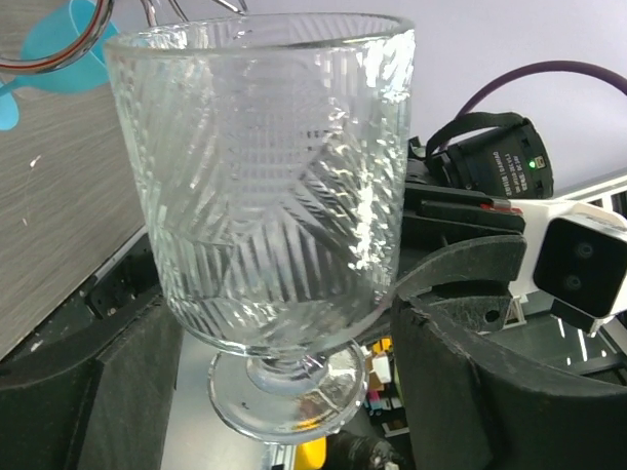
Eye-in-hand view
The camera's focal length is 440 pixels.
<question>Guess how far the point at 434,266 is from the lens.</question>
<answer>7.8 inches.</answer>
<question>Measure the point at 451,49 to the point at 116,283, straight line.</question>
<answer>About 25.5 inches apart.</answer>
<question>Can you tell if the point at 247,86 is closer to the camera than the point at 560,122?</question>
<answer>Yes</answer>
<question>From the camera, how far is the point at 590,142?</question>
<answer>32.1 inches.</answer>
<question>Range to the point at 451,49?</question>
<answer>The depth is 29.9 inches.</answer>
